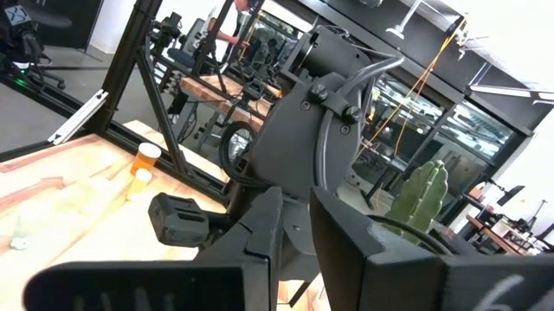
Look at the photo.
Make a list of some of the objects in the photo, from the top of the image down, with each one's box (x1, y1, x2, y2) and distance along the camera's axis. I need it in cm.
- black metal frame: [0, 0, 234, 204]; 59.1 cm
- wooden workbench: [180, 75, 271, 130]; 188.3 cm
- wooden workbench: [0, 135, 228, 311]; 46.0 cm
- green cactus: [385, 161, 448, 244]; 45.9 cm
- computer monitor: [497, 186, 525, 206]; 344.3 cm
- wooden workbench: [466, 215, 529, 255]; 280.4 cm

